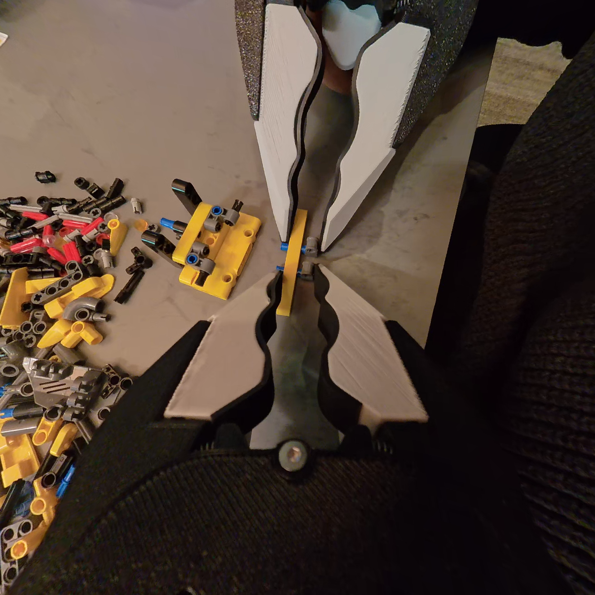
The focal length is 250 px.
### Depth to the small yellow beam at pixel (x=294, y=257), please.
Looks like 15.5cm.

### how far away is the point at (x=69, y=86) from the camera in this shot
Approximately 20.0cm.

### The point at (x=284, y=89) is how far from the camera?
Looks like 11.5cm.

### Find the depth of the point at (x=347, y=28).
The depth is 11.6cm.

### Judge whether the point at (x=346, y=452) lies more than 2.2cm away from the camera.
yep

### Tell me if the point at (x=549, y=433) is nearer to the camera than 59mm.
nope

